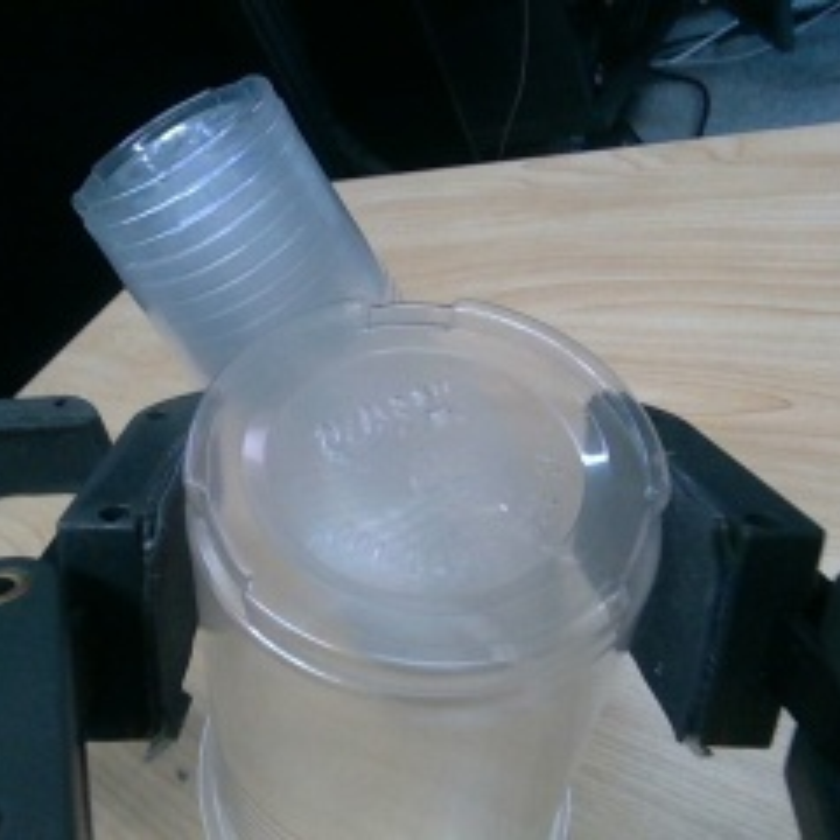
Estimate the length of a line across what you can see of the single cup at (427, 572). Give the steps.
True size ≈ 4.7 cm
Endpoints: (197, 572), (652, 572)
Size in the image = 652 − 197 = 455 px
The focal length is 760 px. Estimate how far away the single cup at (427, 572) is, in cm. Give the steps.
Depth = focal length × true size / size in the image = 760 × 4.7 / 455 = 7.9 cm
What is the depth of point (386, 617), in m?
0.075
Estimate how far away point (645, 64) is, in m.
1.696
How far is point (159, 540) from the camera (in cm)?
7.4
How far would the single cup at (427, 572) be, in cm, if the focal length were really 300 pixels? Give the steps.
Depth = focal length × true size / size in the image = 300 × 4.7 / 455 = 3.1 cm
